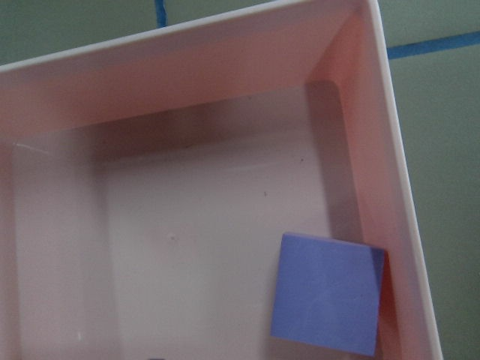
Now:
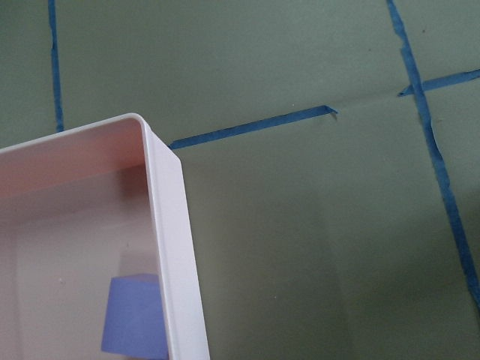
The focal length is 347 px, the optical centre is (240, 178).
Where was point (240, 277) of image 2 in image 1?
[429, 244]
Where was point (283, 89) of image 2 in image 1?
out of view
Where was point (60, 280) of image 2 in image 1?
[169, 234]
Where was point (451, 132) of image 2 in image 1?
out of view
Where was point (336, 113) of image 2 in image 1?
out of view
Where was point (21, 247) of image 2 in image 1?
[113, 190]
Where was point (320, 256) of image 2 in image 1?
out of view
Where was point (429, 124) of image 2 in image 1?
out of view
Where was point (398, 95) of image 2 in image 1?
out of view
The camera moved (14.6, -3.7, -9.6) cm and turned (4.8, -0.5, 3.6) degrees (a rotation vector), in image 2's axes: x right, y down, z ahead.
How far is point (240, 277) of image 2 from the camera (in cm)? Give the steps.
Match in image 1: (429, 244)
Lens distortion: small
With the camera's turn undone = (429, 244) rotated by (-4.8, 0.5, -3.6) degrees = (441, 263)
Disparity in x = 441 - 240 = 201 px
Pixels from centre = 441 - 240 = 201 px
Depth = (focal length * move right - pixels from centre * move ahead) / disparity = (347 * 14.6 - 201 * (-9.6)) / 201 = (5066.2 - (-1929.6)) / 201 = 6995.8 / 201 = 34.8 cm
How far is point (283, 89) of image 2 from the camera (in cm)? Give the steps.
Match in image 1: out of view, so can't triangulate
Estimated depth ≈ 37.2 cm
